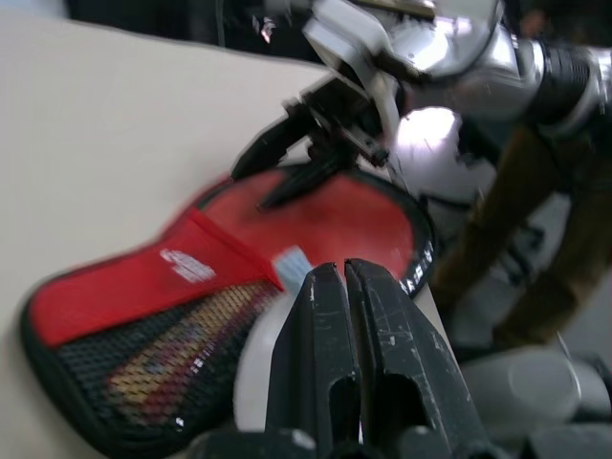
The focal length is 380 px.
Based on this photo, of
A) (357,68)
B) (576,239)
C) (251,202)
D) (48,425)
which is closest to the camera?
(48,425)

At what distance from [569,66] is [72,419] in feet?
1.256

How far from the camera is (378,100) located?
23.0 cm

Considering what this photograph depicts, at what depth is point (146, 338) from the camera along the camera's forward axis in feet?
0.589

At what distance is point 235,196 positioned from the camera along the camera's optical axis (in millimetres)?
280

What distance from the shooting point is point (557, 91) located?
286 mm

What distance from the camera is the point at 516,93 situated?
27.9cm

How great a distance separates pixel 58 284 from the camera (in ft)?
0.636

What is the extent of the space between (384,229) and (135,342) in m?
0.183

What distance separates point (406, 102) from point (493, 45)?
0.067 m

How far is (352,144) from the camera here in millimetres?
261

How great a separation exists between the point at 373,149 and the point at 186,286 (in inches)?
5.67

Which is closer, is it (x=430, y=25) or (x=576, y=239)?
(x=430, y=25)

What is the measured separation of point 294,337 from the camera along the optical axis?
0.068 m

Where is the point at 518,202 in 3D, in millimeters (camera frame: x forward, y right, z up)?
(907, 513, 79)

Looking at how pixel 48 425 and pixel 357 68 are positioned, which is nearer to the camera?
pixel 48 425

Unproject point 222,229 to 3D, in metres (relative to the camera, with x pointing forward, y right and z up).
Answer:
(0.248, -0.056, 0.003)

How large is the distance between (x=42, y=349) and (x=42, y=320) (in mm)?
15

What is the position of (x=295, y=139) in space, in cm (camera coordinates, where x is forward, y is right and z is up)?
(28.3, -0.8, 7.2)

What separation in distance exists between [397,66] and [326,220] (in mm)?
117

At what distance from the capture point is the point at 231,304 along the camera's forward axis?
0.206 m

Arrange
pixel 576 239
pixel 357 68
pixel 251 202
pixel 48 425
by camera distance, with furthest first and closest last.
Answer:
1. pixel 576 239
2. pixel 251 202
3. pixel 357 68
4. pixel 48 425

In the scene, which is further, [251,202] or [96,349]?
[251,202]
